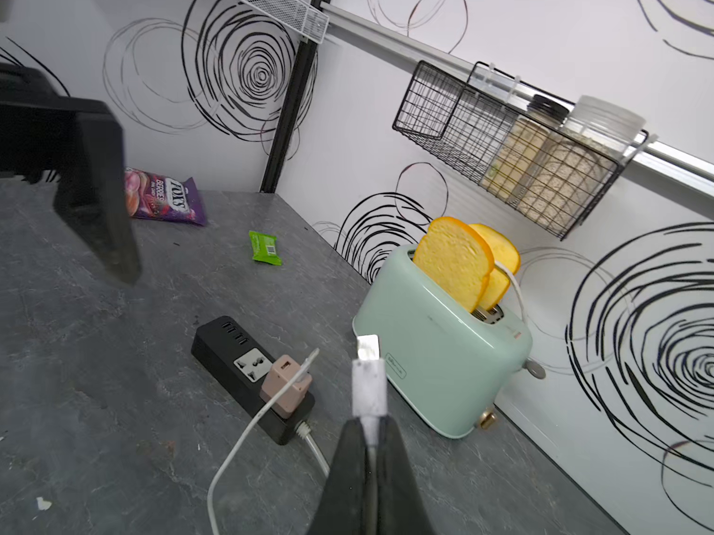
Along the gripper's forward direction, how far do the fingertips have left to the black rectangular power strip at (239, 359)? roughly 0.211 m
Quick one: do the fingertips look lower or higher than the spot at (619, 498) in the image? higher
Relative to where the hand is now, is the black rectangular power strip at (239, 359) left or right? left
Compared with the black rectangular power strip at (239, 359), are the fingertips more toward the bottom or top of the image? bottom
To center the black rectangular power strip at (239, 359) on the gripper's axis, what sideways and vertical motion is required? left by 0.152 m, down by 0.175 m
